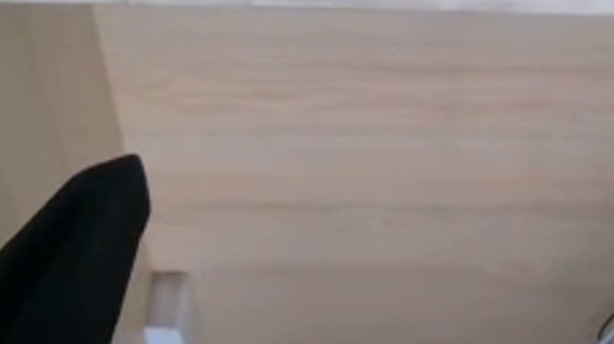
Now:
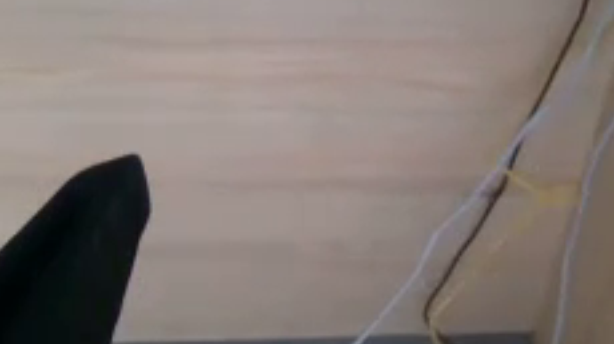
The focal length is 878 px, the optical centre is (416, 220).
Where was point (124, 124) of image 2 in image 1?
[344, 150]
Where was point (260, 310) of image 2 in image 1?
[433, 332]
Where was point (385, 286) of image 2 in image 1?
[562, 308]
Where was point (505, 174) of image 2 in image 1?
out of view
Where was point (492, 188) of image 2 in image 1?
out of view
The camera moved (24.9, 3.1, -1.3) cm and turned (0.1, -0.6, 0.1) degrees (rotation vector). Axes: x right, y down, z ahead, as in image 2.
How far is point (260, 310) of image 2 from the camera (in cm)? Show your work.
Same point in image 1: (433, 332)
Lens distortion: small
With the camera's turn undone = (433, 332) rotated by (-0.1, 0.6, -0.1) degrees = (442, 334)
Disparity in x = 442 − 260 = 182 px
Pixels from centre = 442 − 416 = 26 px
Depth = (focal length × move right − pixels from centre × move ahead) / disparity = (878 × 24.9 − 26 × (-1.3)) / 182 = (21862.2 − (-33.8)) / 182 = 21896 / 182 = 120.3 cm
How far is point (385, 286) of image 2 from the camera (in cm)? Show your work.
Same point in image 1: (562, 308)
Lens distortion: small
With the camera's turn undone = (562, 308) rotated by (-0.1, 0.6, -0.1) degrees = (572, 309)
Disparity in x = 572 − 385 = 187 px
Pixels from centre = 572 − 416 = 156 px
Depth = (focal length × move right − pixels from centre × move ahead) / disparity = (878 × 24.9 − 156 × (-1.3)) / 187 = (21862.2 − (-202.8)) / 187 = 22065 / 187 = 118.0 cm
